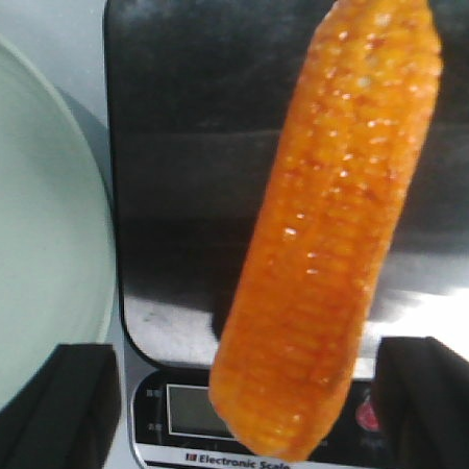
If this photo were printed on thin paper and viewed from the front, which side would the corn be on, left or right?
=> Right
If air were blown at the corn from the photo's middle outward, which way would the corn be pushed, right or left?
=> Right
